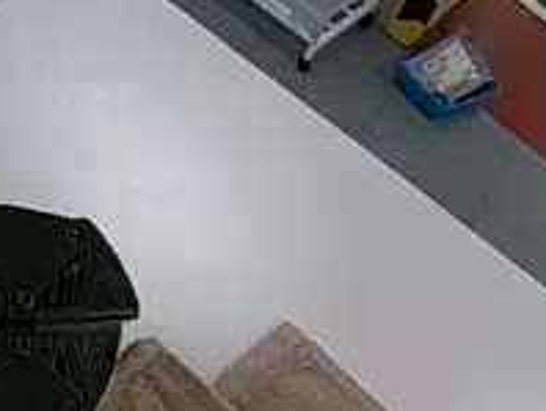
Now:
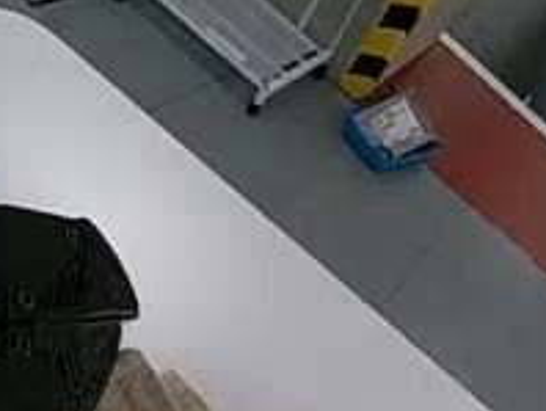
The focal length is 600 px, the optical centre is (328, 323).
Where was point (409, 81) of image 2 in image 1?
[460, 20]
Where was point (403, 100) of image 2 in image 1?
[456, 42]
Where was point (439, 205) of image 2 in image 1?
[499, 148]
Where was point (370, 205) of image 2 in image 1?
[428, 153]
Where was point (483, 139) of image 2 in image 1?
[540, 76]
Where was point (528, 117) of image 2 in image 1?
out of view
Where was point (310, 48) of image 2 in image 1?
out of view
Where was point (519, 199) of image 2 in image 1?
out of view
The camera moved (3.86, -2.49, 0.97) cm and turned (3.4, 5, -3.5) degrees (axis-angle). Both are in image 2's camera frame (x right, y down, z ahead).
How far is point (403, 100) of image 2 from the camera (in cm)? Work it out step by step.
Same point in image 1: (456, 42)
Lens distortion: small
Corrected for the turn = (456, 42) rotated by (-3.4, -5, 3.5) degrees = (415, 95)
Parallax in x = 415 - 403 = 12 px
Pixels from centre = 415 - 328 = 87 px
Depth = (focal length × move right - pixels from centre × move ahead) / parallax = (600 × 3.86 - 87 × 0.97) / 12 = (2316 - 84.39) / 12 = 2231.61 / 12 = 186.0 cm
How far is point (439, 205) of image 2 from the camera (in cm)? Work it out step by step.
Same point in image 1: (499, 148)
Lens distortion: small
Corrected for the turn = (499, 148) rotated by (-3.4, -5, 3.5) degrees = (450, 198)
Parallax in x = 450 - 439 = 11 px
Pixels from centre = 450 - 328 = 122 px
Depth = (focal length × move right - pixels from centre × move ahead) / parallax = (600 × 3.86 - 122 × 0.97) / 11 = (2316 - 118.34) / 11 = 2197.66 / 11 = 199.8 cm
